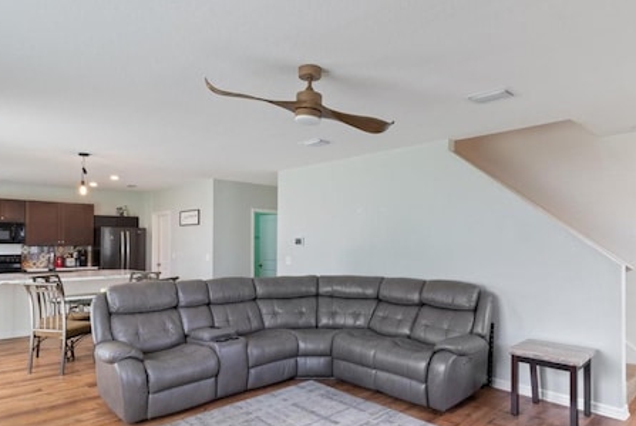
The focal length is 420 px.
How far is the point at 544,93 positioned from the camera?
10.0 feet

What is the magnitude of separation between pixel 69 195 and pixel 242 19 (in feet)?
27.0

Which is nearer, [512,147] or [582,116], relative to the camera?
[582,116]

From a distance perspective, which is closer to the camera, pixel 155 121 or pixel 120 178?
pixel 155 121

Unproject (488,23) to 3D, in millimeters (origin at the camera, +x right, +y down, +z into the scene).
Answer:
(857, -936, 2125)

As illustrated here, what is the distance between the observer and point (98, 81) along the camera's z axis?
3.06m

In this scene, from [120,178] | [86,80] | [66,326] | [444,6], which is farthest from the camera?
[120,178]

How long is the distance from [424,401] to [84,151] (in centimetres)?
476

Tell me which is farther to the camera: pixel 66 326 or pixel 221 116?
pixel 66 326

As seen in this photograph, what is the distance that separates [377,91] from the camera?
10.2 feet

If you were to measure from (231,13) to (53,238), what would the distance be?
796cm

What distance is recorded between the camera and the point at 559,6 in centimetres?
195

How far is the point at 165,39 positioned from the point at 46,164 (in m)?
4.83

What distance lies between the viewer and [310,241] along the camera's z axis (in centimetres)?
605

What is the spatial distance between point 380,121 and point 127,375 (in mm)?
2662

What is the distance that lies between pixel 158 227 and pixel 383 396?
6.97m

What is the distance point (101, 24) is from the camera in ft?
7.43

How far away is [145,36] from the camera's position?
2371 millimetres

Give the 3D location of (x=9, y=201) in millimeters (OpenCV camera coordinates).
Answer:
(-5571, -172, 8024)

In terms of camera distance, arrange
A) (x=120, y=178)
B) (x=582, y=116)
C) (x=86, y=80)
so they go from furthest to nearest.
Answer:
(x=120, y=178), (x=582, y=116), (x=86, y=80)

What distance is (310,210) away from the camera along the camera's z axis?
6074mm

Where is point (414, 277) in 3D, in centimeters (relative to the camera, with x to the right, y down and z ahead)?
(113, 75, 474)

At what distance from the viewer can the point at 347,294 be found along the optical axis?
191 inches
